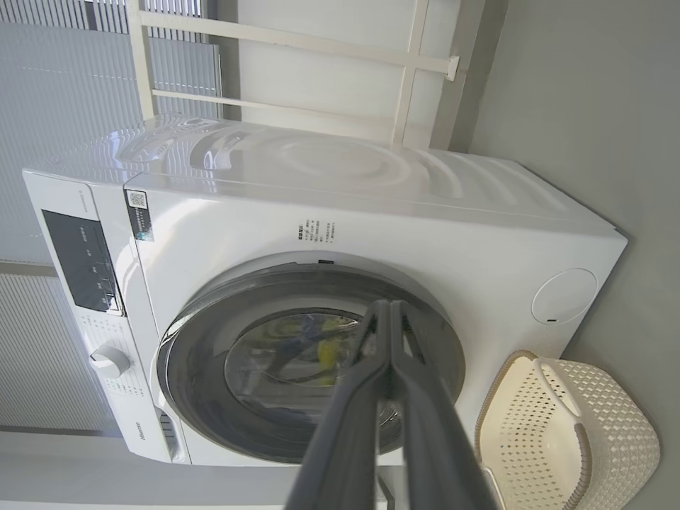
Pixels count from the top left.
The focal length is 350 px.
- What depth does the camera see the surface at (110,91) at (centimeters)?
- Its depth is about 112.8 centimeters.
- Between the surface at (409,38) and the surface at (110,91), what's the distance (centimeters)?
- Around 94.0 centimeters, point to point.
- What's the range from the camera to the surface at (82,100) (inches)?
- 44.9 inches, roughly.
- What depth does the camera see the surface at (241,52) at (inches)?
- The camera is 41.9 inches from the surface at (241,52).
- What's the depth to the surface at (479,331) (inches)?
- It's about 20.9 inches away.
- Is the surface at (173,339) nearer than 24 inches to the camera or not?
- Yes
